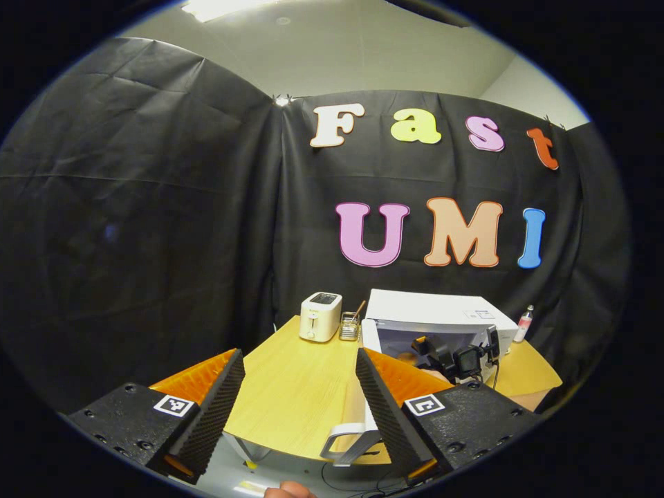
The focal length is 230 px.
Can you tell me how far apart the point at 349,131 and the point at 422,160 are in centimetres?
38.1

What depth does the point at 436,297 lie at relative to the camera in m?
0.628

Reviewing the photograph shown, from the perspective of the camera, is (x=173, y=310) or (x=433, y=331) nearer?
(x=433, y=331)

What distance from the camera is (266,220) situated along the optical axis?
3.078 ft

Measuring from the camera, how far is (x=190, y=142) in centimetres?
53.7

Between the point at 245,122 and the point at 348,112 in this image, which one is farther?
the point at 348,112

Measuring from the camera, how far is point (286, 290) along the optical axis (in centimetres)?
101.5

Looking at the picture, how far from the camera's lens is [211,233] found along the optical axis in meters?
0.669

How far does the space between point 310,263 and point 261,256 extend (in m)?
0.225

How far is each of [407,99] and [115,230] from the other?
136.3 centimetres

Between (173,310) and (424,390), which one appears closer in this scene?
(424,390)

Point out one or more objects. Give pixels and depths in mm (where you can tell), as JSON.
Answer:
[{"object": "small bottle", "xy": [522, 324]}, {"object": "black cloth wall", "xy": [135, 208], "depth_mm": 405}, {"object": "white microwave oven", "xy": [436, 319], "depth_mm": 465}, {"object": "wooden table", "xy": [294, 387], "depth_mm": 474}, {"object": "small wire rack", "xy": [350, 327]}, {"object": "white toaster", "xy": [319, 316], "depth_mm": 722}]

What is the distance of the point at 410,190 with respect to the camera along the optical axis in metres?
0.881

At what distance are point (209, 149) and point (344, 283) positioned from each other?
2.707 feet

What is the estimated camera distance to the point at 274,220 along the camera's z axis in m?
0.987

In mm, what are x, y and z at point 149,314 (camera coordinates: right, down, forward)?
(-510, 213, 441)

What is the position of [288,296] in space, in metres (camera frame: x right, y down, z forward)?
(-0.206, 0.258, 1.019)

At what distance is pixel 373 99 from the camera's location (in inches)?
35.64
